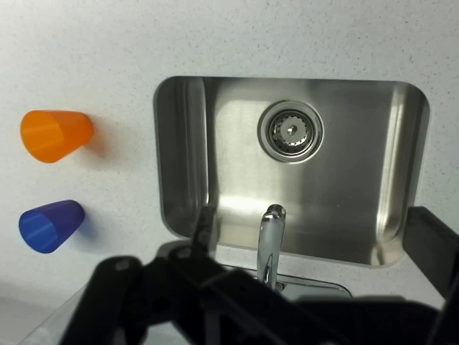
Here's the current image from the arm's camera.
### Against the sink at (359, 157), is the orange tumbler at (53, 133) positioned right or left in this shot?
left

### Is the width of the orange tumbler at (53, 133) under 30 mm? Reply YES or NO.
NO

### camera frame: the location of the tap nozzle at (270, 240) relative to the sink at (359, 157), as left/right, up/down, forward/back distances? I need it in millimeters. Count left and down and forward as positive.
(176, 100, -234)

### Please say whether the blue tumbler at (52, 224) appears left or right of the tap nozzle in the photo.
left

### Direction in the image for moving the blue tumbler at (52, 224) to the orange tumbler at (53, 133)? Answer up or down.
up

### if the fingers only open to 150 mm, is the blue tumbler at (52, 224) too wide for them? Reply YES or NO.
NO

### Answer farther or closer: relative to the camera, which way must the tap nozzle move to reach the blue tumbler at (52, 224)?
farther

